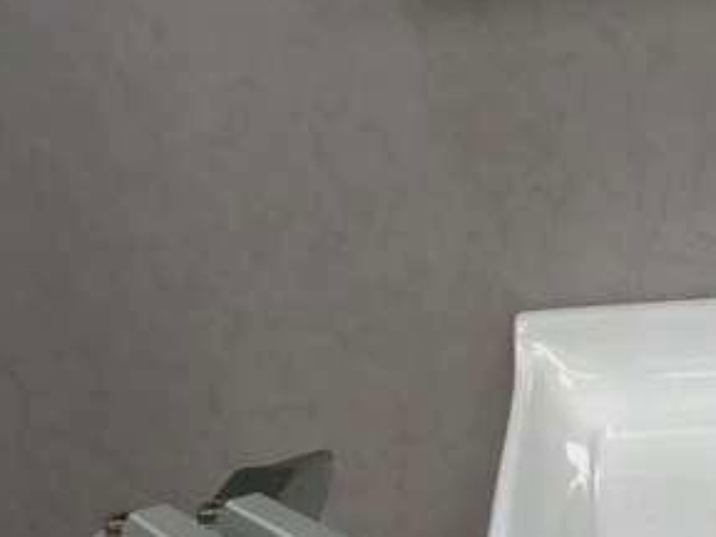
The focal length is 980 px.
I need to know which is nearer the camera, the surface at (259, 11) or the surface at (55, 399). Reply in plain English.
Answer: That's the surface at (259, 11).
If I drew a straight line from the surface at (607, 314) to the surface at (259, 11), how long would it be? Measure in metres. Reply in plain English.
Answer: The distance is about 0.354 metres.
From the camera, how far is the surface at (607, 314)? Measure in metres. Reply in plain English.
Answer: The camera is 0.752 metres from the surface at (607, 314).
Please tell me the depth of the surface at (93, 371) as seen from the camera. Measure in metres. Reply in plain English.
Answer: It's 0.892 metres away.
How far is the surface at (299, 88) from where the picture was taken? Measure in metres. Reply in plain English.
Answer: It's about 0.768 metres away.
How far away from the viewer does the surface at (359, 451) sit? Measure in metres. Reply in plain English.
Answer: Looks like 0.862 metres.
What's the camera depth reading for the surface at (550, 234)? Measure in metres. Reply in plain English.
Answer: Close to 0.759 metres.
